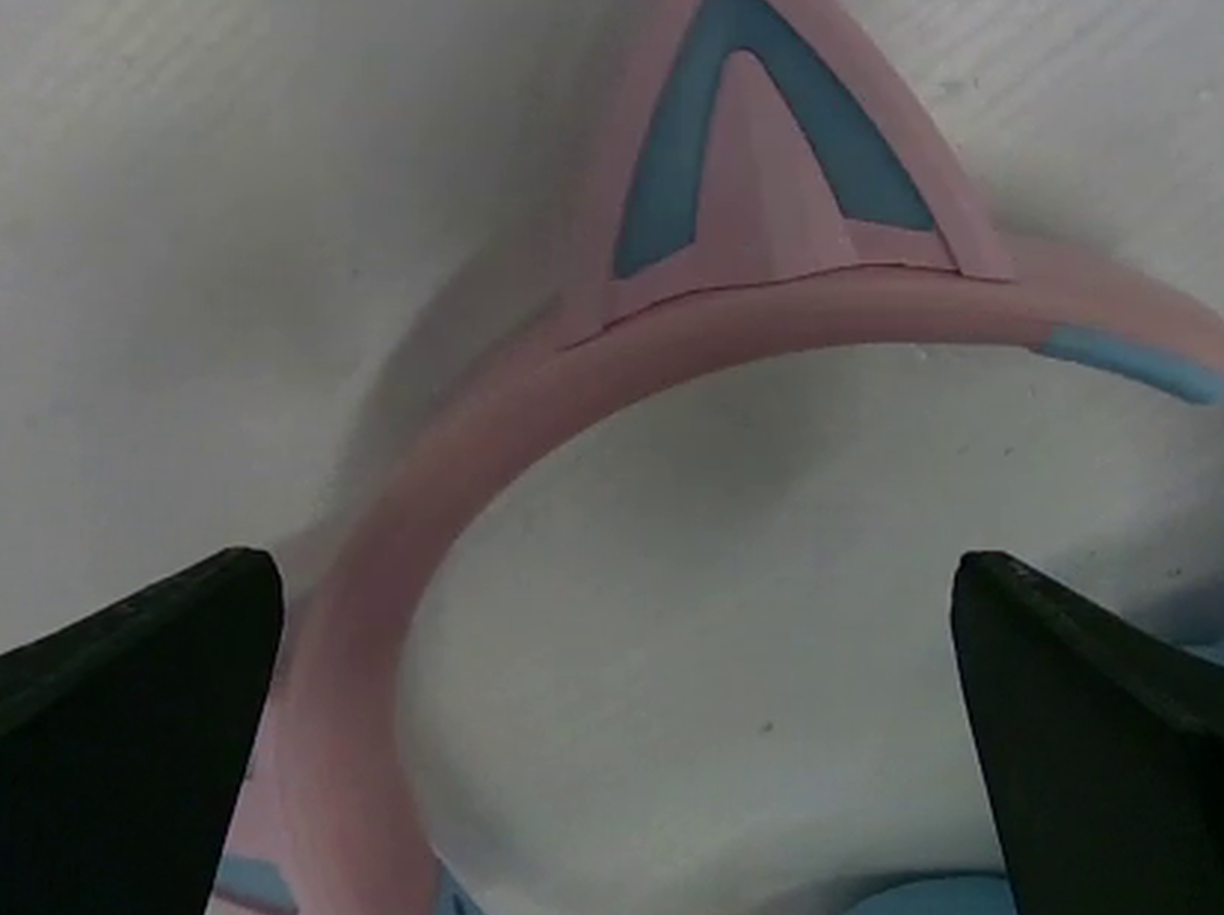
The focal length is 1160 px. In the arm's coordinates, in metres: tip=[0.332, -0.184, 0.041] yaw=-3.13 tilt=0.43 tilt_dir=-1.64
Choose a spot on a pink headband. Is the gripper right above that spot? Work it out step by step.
Pink headband: pixel (777, 270)
Going straight down, the gripper lands at: (612, 450)
Offset right in the picture: about 0.020 m
Offset up in the picture: about 0.039 m
Picture right, in the arm's axes = (cos(yaw), sin(yaw)) = (cos(-3.13), sin(-3.13)) = (-1.000, -0.012)
Picture up, in the arm's axes = (-sin(yaw), cos(yaw)) = (0.012, -1.000)
Move = offset right * picture right + offset up * picture up = 0.020 * (-1.000, -0.012) + 0.039 * (0.012, -1.000) = (-0.020, -0.039) m
Target = tip + move = (0.332, -0.184) + (-0.020, -0.039) = (0.312, -0.223) m
Distance to move = sqrt((-0.020)^2 + (-0.039)^2) = 0.044 m
Lined up (within 0.02 m)? 0.044 >= 0.02, so no
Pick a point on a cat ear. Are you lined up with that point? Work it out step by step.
Cat ear: pixel (763, 152)
Going straight down, the gripper lands at: (612, 450)
Offset right in the picture: about 0.019 m
Offset up in the picture: about 0.052 m
Picture right, in the arm's axes = (cos(yaw), sin(yaw)) = (cos(-3.13), sin(-3.13)) = (-1.000, -0.012)
Picture up, in the arm's axes = (-sin(yaw), cos(yaw)) = (0.012, -1.000)
Move = offset right * picture right + offset up * picture up = 0.019 * (-1.000, -0.012) + 0.052 * (0.012, -1.000) = (-0.018, -0.052) m
Target = tip + move = (0.332, -0.184) + (-0.018, -0.052) = (0.314, -0.236) m
Distance to move = sqrt((-0.018)^2 + (-0.052)^2) = 0.055 m
Lined up (within 0.02 m)? 0.055 >= 0.02, so no
